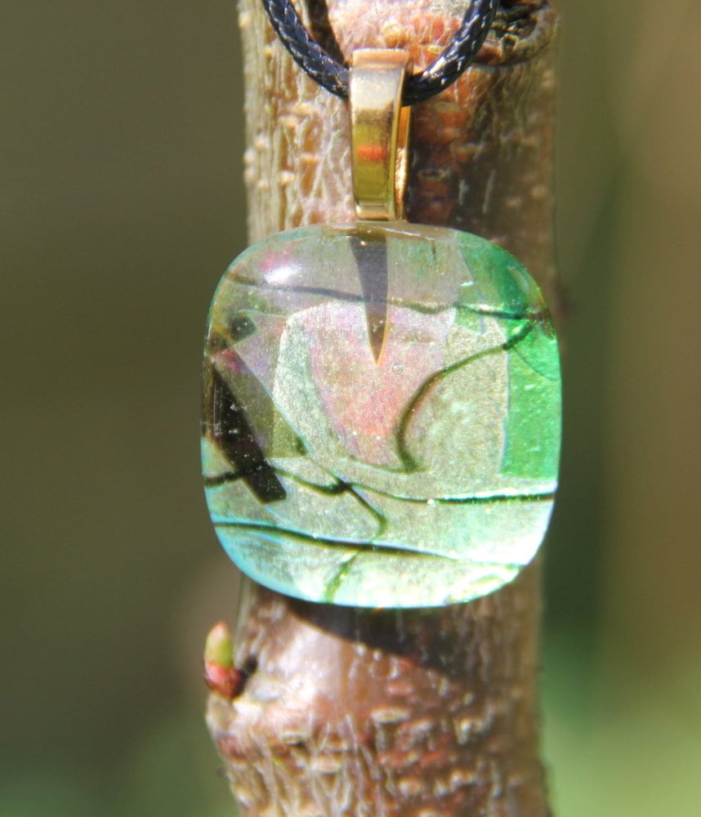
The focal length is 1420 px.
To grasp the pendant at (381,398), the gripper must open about 0.8in.
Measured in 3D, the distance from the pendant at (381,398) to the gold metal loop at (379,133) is 0.6in.
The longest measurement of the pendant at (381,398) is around 1.3in.
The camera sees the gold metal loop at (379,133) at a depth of 3.2in.
